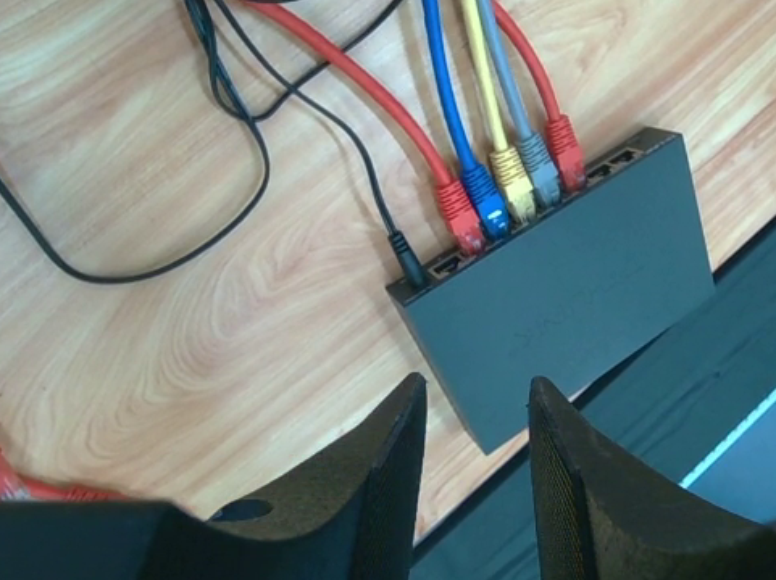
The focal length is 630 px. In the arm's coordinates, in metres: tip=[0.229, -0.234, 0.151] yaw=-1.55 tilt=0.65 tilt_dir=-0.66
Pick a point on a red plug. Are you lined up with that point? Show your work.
Red plug: pixel (563, 145)
Going straight down, the gripper lands at: (333, 241)
Gap right in the image ≈ 0.103 m
Gap up in the image ≈ 0.038 m
Image right, in the arm's axes = (cos(yaw), sin(yaw)) = (cos(-1.55), sin(-1.55)) = (0.021, -1.000)
Image up, in the arm's axes = (-sin(yaw), cos(yaw)) = (1.000, 0.021)
Move = gap right × image right + gap up × image up = 0.103 × (0.021, -1.000) + 0.038 × (1.000, 0.021) = (0.040, -0.102) m
Goal = tip + move = (0.229, -0.234) + (0.040, -0.102) = (0.269, -0.336) m
Length of the move = √(0.040² + (-0.102)²) = 0.110 m
Lined up (within 0.02 m)? 0.110 ≥ 0.02, so no
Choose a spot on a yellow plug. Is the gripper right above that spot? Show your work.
Yellow plug: pixel (510, 174)
Going straight down, the gripper lands at: (333, 241)
Gap right in the image ≈ 0.077 m
Gap up in the image ≈ 0.026 m
Image right, in the arm's axes = (cos(yaw), sin(yaw)) = (cos(-1.55), sin(-1.55)) = (0.021, -1.000)
Image up, in the arm's axes = (-sin(yaw), cos(yaw)) = (1.000, 0.021)
Move = gap right × image right + gap up × image up = 0.077 × (0.021, -1.000) + 0.026 × (1.000, 0.021) = (0.028, -0.076) m
Goal = tip + move = (0.229, -0.234) + (0.028, -0.076) = (0.257, -0.310) m
Length of the move = √(0.028² + (-0.076)²) = 0.081 m
Lined up (within 0.02 m)? 0.081 ≥ 0.02, so no
